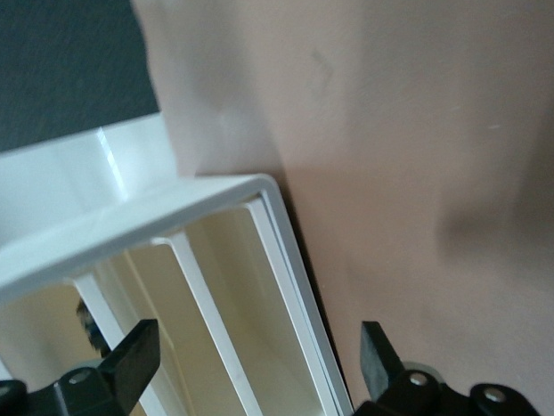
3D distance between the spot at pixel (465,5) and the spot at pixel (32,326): 34.1 centimetres
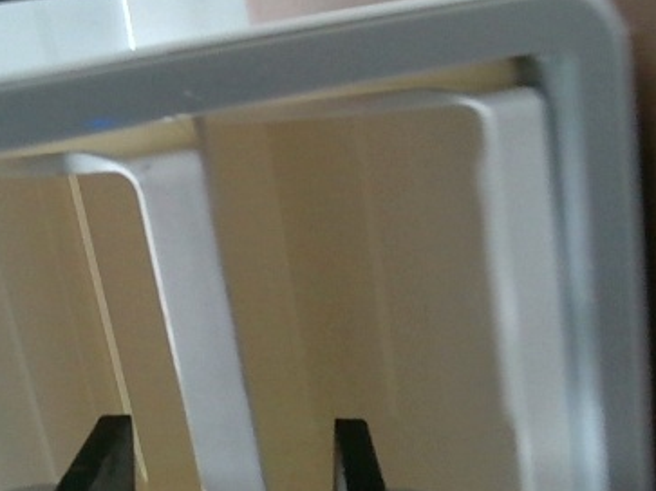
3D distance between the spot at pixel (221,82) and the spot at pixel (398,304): 13.2 centimetres
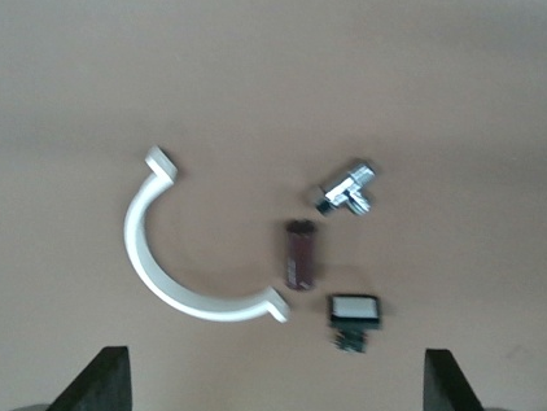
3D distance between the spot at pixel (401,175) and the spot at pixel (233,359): 26.8 centimetres
